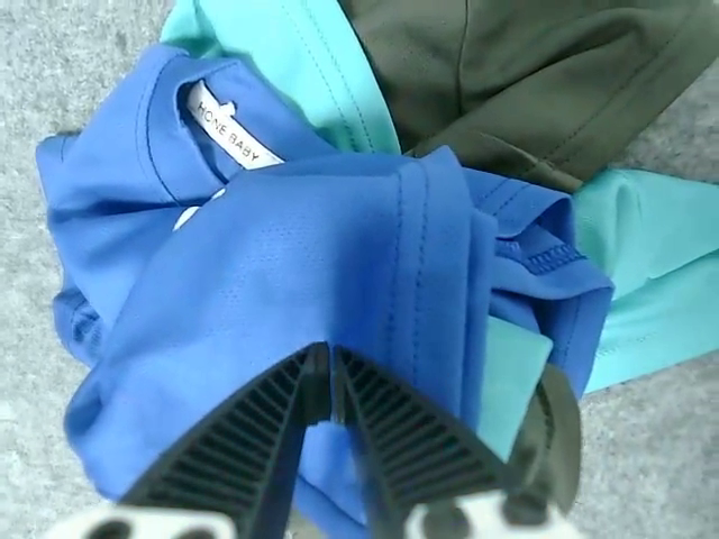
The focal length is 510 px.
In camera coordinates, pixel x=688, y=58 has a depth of 194 mm.
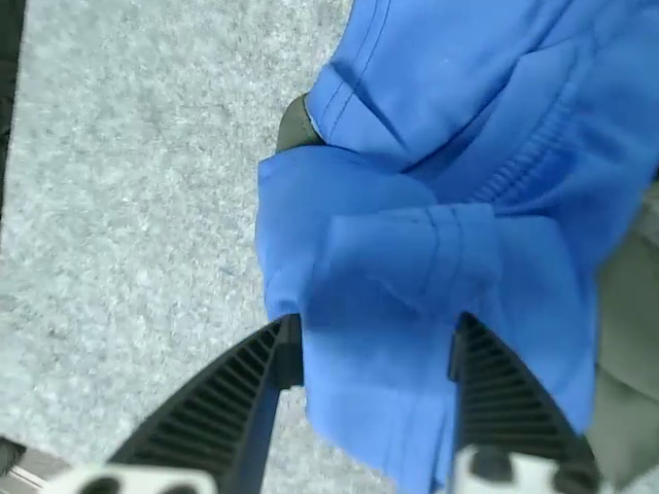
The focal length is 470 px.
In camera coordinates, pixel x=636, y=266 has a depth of 188 mm.
